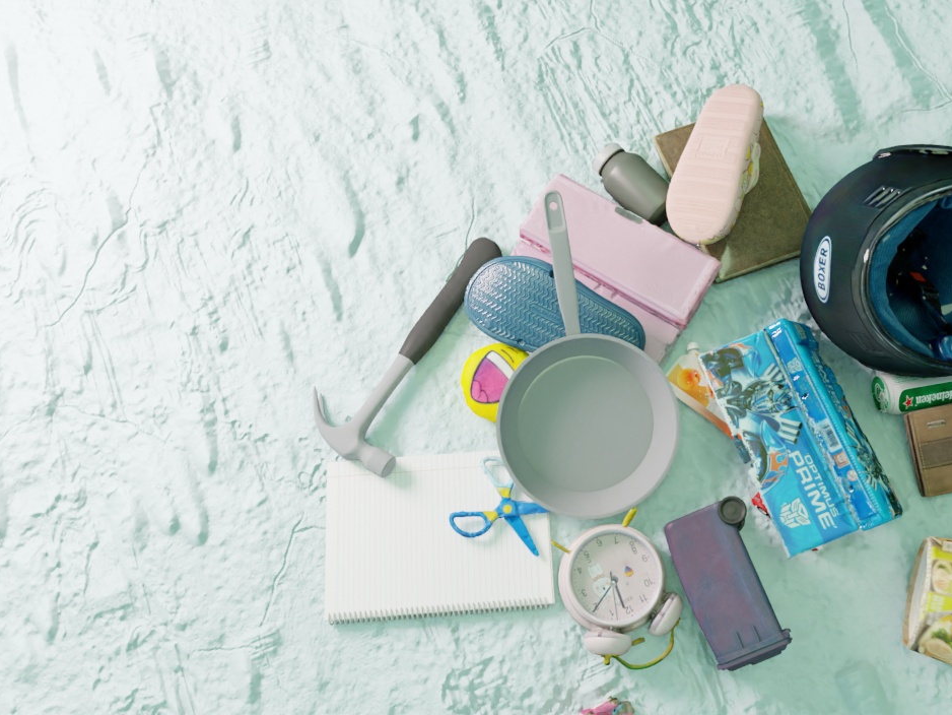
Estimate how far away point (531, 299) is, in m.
1.033
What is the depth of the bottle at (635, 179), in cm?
113.7
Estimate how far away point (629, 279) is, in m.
1.075
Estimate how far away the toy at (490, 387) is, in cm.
106.6
